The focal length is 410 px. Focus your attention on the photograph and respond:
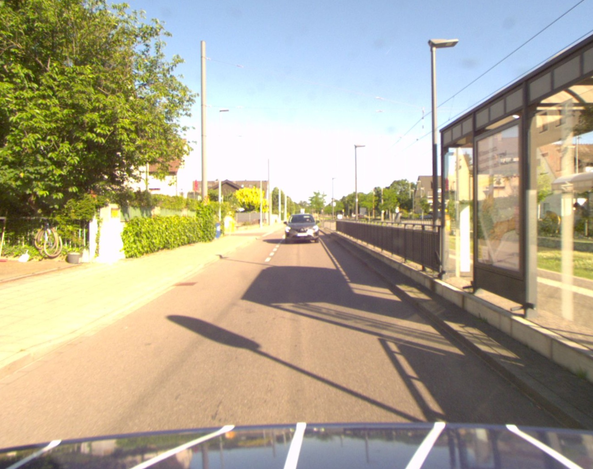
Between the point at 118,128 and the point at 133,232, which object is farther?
the point at 133,232

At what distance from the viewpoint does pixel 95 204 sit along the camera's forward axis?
37.8 ft

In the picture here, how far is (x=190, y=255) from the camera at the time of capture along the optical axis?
1598 cm

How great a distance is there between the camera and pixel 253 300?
8.22 metres

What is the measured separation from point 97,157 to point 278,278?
572 cm

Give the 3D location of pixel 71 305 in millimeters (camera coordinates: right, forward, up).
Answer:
(-4092, 7573, -1276)

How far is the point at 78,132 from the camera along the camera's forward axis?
1007cm

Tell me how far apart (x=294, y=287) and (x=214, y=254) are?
7.85 metres

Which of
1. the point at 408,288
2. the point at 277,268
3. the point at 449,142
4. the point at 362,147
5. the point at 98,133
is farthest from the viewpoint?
the point at 362,147

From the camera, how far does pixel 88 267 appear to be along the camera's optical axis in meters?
11.6

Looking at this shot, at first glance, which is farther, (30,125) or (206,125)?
(206,125)

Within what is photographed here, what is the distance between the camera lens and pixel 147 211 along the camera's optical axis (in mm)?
14902

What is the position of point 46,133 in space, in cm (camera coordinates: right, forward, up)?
(-536, 878, 216)

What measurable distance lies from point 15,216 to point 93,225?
2.18 metres

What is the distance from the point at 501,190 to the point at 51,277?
9766 mm

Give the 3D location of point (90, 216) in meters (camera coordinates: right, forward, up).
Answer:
(-5.71, 11.42, 0.51)

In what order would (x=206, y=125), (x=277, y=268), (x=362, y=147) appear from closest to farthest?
(x=277, y=268)
(x=362, y=147)
(x=206, y=125)

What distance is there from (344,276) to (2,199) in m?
9.46

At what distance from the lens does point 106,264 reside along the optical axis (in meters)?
11.8

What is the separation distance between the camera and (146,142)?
12.4 m

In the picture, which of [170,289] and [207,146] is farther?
[207,146]

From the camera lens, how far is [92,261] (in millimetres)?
11680

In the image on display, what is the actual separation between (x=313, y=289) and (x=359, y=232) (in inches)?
351
